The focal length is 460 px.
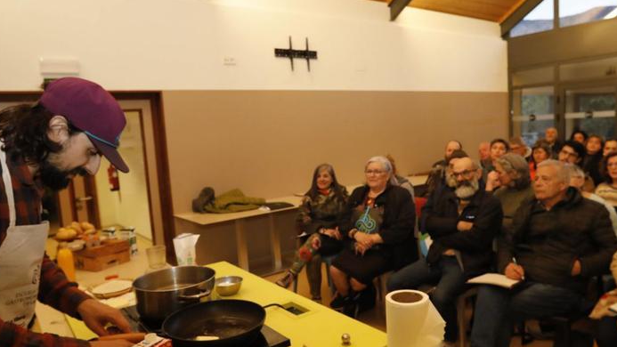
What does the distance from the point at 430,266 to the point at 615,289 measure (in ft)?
3.33

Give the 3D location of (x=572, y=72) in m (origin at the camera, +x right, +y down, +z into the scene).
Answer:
(3.91, -1.49, 6.86)

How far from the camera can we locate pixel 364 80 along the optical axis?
5.74 metres

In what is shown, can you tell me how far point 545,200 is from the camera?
2.56 m

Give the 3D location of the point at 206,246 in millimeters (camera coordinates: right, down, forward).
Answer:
(-1039, 737, 4621)

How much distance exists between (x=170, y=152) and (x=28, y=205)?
339 cm

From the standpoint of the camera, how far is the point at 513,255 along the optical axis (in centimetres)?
266

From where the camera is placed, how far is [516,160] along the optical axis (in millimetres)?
3066

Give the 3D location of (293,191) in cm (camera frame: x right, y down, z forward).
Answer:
(-17, 21, 520)

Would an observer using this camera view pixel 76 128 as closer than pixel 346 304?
Yes

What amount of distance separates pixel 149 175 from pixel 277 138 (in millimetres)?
1409

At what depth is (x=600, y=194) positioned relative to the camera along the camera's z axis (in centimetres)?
335

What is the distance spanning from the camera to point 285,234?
520 centimetres

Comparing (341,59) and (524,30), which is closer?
(341,59)

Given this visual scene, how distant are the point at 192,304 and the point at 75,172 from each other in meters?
0.51

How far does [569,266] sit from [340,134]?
3460 mm

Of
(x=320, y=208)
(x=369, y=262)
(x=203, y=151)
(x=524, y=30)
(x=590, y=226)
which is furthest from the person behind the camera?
(x=524, y=30)

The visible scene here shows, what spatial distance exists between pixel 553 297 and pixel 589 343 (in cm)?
37

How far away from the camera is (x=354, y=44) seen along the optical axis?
5601mm

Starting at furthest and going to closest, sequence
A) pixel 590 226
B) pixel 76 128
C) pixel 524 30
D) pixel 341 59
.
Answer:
pixel 524 30
pixel 341 59
pixel 590 226
pixel 76 128

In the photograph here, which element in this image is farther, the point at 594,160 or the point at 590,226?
the point at 594,160

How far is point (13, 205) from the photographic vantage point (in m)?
1.01

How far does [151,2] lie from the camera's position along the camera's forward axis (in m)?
4.18
